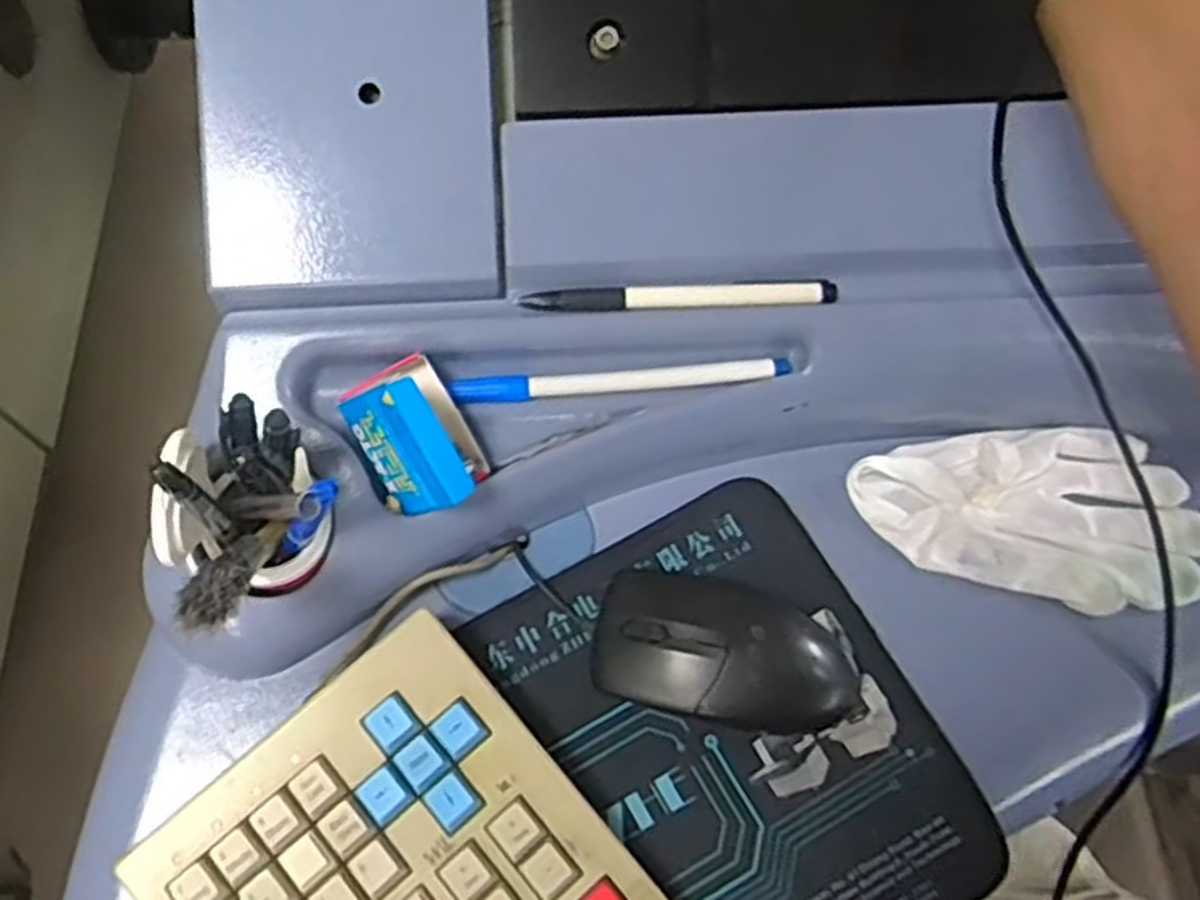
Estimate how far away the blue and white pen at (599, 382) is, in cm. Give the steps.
Opposite edges: (450, 393), (793, 369)
Real size across the line of sight ~ 14.9 cm
Size in pixels = sqrt((793 - 450)**2 + (393 - 369)**2) = 344 px
Focal length ~ 930 px
Depth = focal length * real size / size in pixels = 930 * 14.9 / 344 = 40.3 cm
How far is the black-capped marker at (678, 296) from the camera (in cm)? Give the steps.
Opposite edges: (519, 302), (836, 292)
Real size across the line of sight ~ 13.6 cm
Size in pixels = sqrt((836 - 519)**2 + (302 - 292)**2) = 317 px
Depth = focal length * real size / size in pixels = 930 * 13.6 / 317 = 39.9 cm
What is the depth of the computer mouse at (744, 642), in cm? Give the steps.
Opposite edges: (592, 634), (864, 702)
Real size across the line of sight ~ 11.9 cm
Size in pixels = sqrt((864 - 592)**2 + (702 - 634)**2) = 280 px
Depth = focal length * real size / size in pixels = 930 * 11.9 / 280 = 39.5 cm
